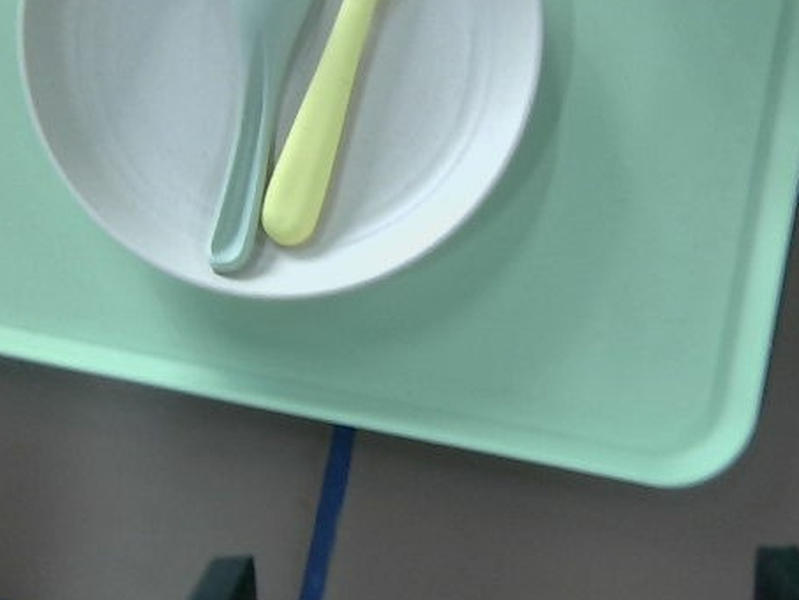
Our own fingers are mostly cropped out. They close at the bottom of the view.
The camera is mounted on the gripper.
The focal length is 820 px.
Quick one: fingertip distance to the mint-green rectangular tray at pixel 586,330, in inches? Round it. roughly 7 in
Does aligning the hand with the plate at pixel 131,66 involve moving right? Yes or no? No
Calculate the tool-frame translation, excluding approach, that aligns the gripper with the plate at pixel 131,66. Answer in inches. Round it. Move 5 in left and 5 in up.
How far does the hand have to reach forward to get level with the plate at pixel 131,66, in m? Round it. The plate at pixel 131,66: 0.18 m.
